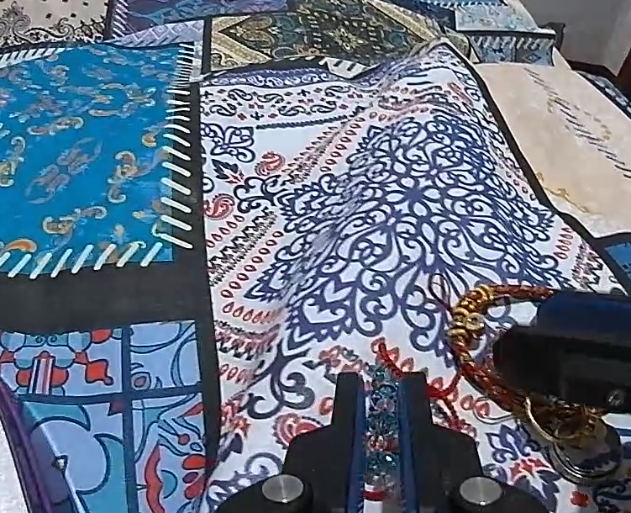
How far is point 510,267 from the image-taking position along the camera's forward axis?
0.166m

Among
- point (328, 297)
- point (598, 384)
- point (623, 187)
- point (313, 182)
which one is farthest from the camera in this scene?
point (623, 187)

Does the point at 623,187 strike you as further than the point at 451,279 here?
Yes

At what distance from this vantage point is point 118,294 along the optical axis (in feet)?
0.624

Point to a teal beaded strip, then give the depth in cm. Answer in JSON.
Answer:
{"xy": [380, 433], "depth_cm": 12.5}

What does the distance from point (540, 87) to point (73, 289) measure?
34.1 cm

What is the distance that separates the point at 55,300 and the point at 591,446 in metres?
0.193

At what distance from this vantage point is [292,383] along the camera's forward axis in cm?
13.5

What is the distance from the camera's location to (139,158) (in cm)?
23.5

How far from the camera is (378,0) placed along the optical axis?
48.0 cm

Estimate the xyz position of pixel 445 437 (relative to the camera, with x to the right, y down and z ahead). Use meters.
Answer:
(0.025, 0.036, 0.095)

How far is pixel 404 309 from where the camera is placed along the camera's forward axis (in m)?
0.152

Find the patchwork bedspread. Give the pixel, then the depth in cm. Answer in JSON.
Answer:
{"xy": [384, 189], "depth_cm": 18.8}

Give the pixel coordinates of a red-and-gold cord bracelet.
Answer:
(479,307)

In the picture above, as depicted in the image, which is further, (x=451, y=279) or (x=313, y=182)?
(x=313, y=182)

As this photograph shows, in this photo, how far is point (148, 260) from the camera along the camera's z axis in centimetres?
20.4

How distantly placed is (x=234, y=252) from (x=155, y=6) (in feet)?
1.410

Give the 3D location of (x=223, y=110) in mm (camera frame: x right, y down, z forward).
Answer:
(-51, -78, 268)

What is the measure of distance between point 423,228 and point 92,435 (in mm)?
132

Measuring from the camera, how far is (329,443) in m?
0.095
